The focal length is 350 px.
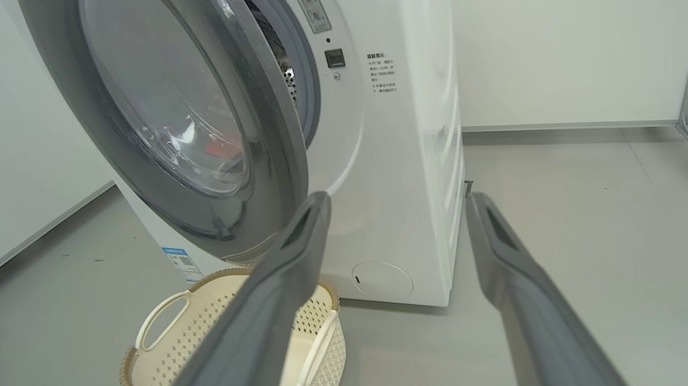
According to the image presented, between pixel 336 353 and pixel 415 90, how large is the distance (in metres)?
0.333

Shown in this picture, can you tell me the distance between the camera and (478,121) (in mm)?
843

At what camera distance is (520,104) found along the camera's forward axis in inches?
30.87

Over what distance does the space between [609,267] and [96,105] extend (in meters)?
0.760

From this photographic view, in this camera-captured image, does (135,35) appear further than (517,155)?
No

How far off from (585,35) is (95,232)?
4.441 feet

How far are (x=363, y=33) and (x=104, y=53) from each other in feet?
1.060

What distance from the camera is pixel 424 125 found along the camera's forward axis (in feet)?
1.195

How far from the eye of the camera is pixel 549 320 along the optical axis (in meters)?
0.061

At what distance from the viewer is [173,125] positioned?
0.486m

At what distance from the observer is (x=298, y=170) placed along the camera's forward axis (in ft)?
0.914

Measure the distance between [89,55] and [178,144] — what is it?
139 mm

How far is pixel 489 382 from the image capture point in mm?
429

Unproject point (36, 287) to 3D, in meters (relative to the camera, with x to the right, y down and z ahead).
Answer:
(-0.740, 0.226, 0.905)

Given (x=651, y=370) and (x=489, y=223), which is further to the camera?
(x=651, y=370)

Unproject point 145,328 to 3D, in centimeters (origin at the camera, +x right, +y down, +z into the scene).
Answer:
(-25.8, 17.7, 49.1)

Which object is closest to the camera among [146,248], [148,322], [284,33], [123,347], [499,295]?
[499,295]

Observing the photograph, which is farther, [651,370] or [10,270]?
[10,270]

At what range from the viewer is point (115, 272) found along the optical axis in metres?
0.867

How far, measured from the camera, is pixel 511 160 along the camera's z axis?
0.819 meters

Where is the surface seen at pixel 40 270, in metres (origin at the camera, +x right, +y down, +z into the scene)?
(-0.785, 0.199, 0.972)

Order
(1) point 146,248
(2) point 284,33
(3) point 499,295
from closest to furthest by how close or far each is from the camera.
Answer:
(3) point 499,295 < (2) point 284,33 < (1) point 146,248

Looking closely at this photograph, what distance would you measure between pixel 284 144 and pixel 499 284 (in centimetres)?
20.9
